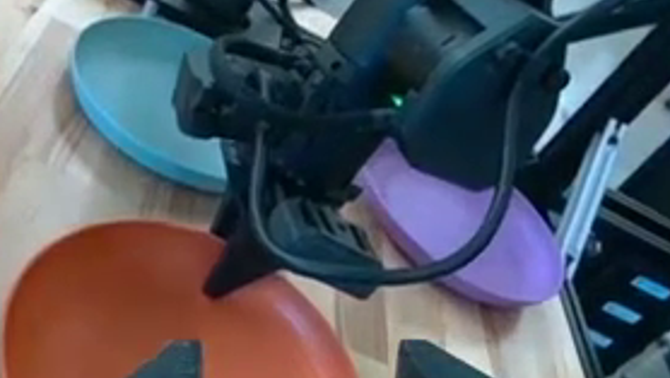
point (x=447, y=208) depth value ... 70 centimeters
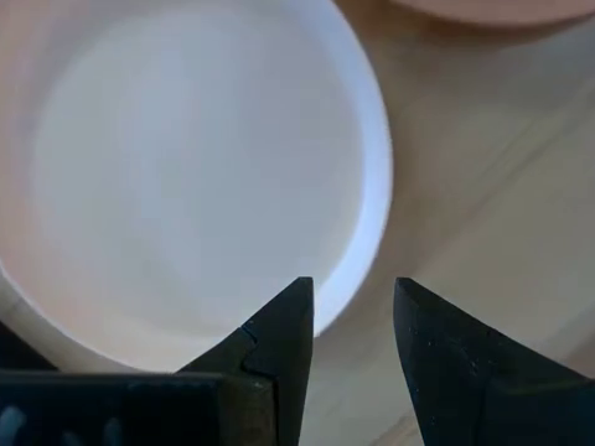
point (x=295, y=239) depth value ... 18 centimeters
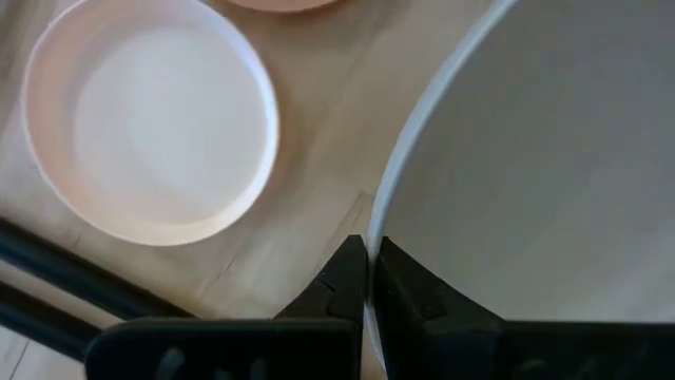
point (x=495, y=232) depth value ... 14 centimeters
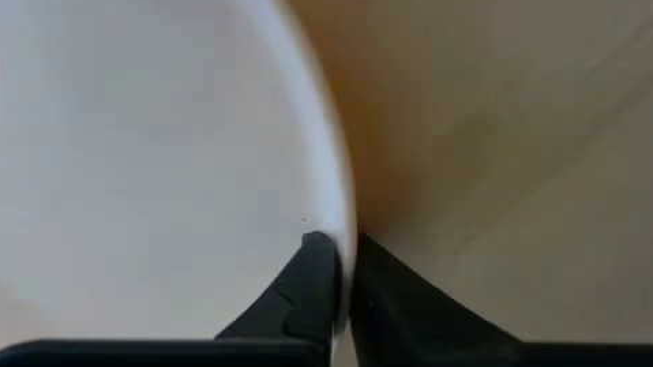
point (x=640, y=57) depth value ... 8 centimeters
